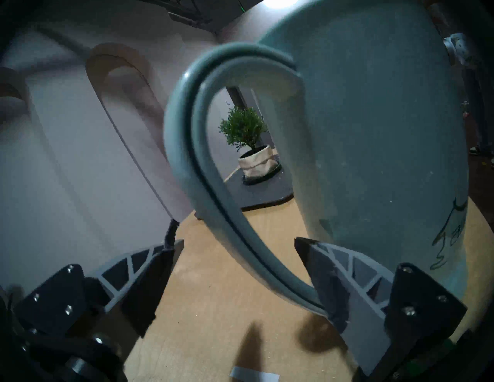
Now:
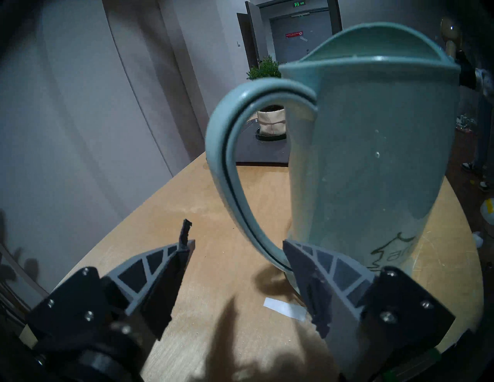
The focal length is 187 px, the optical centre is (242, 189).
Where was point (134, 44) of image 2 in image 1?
[131, 121]
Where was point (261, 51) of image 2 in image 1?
[249, 105]
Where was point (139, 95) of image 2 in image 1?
[144, 166]
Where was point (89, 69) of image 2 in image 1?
[90, 149]
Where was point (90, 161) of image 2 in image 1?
[101, 234]
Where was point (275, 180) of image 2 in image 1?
[256, 224]
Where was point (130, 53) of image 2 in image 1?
[128, 129]
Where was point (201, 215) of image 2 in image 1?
[181, 276]
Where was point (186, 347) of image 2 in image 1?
out of view
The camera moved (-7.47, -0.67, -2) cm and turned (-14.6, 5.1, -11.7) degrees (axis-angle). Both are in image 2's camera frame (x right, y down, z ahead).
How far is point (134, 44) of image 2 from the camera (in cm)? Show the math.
Same point in image 1: (131, 121)
Lens distortion: too large to triangulate
Depth ≈ 136.7 cm
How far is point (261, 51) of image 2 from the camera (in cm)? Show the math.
Same point in image 1: (249, 105)
Lens distortion: too large to triangulate
Depth ≈ 325.0 cm
